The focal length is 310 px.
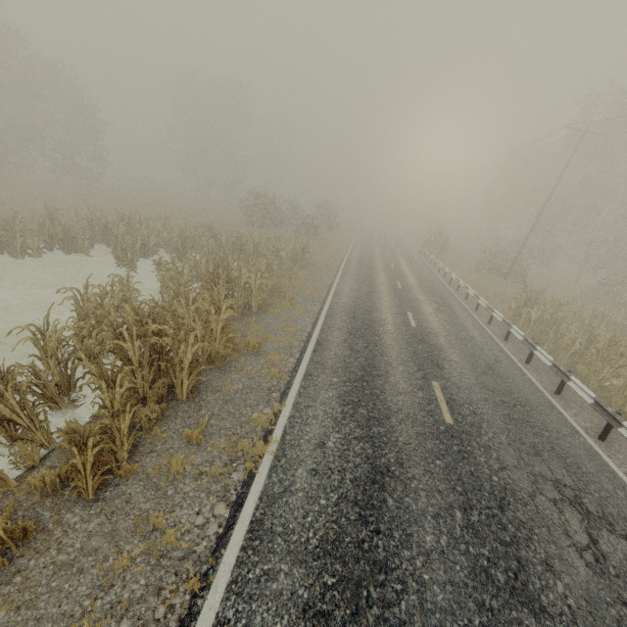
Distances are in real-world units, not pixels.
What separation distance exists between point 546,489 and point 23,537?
817 centimetres

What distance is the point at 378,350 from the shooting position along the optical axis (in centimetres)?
1004

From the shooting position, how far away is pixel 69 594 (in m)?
3.51

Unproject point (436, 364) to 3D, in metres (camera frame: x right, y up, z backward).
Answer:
(3.81, -1.60, -9.73)

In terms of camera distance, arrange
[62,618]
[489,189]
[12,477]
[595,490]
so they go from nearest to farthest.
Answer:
[62,618], [12,477], [595,490], [489,189]

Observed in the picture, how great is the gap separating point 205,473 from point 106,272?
525 inches

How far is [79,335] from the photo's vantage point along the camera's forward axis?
6895mm

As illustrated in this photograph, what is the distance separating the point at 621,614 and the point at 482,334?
1030 cm

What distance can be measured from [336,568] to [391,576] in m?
0.71

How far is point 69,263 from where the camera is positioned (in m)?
14.9

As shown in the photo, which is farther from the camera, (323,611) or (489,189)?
(489,189)

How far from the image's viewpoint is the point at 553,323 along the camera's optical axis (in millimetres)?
13320

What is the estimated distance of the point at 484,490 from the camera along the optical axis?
5508 millimetres

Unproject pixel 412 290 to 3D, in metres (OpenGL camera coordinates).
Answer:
(5.73, 1.33, -18.06)

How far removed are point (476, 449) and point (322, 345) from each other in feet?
16.2

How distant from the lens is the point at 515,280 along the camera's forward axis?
2756cm

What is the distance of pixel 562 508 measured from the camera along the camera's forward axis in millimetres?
5453

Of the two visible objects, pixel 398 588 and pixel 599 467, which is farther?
pixel 599 467

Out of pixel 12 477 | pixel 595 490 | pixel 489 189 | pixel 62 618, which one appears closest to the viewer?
pixel 62 618

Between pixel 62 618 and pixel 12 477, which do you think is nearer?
pixel 62 618

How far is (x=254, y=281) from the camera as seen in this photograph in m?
11.5

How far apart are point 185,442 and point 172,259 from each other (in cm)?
969
